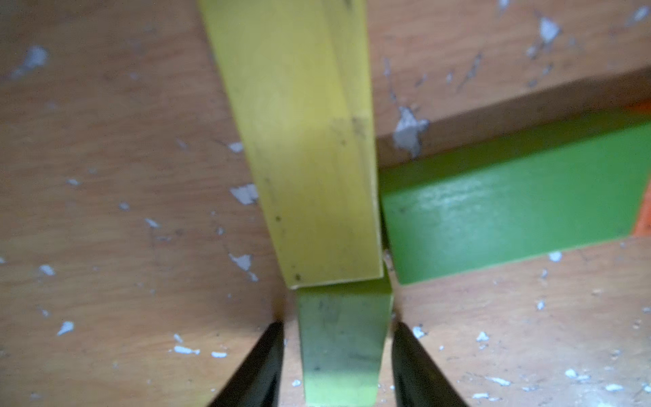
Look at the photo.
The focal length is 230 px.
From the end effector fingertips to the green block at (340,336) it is 2.7 centimetres.
